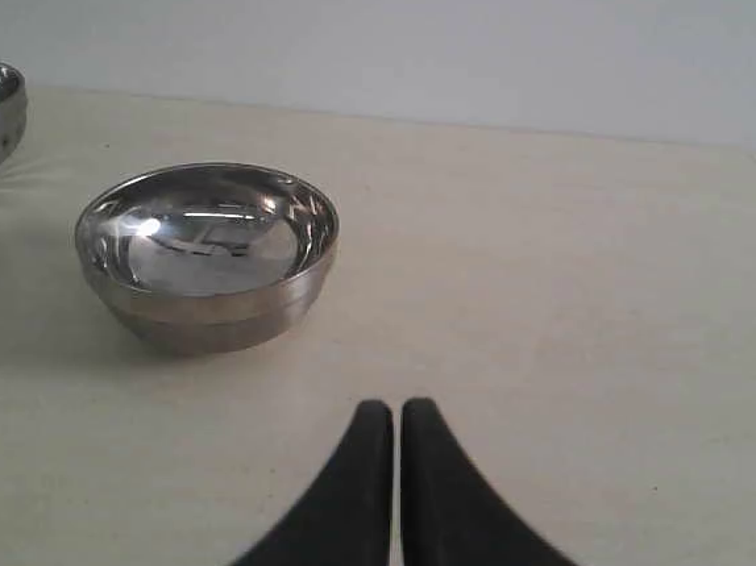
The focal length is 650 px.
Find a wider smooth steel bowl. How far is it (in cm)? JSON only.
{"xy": [208, 253], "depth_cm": 42.7}
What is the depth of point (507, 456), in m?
0.32
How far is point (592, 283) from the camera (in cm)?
45.6
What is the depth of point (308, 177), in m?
0.55
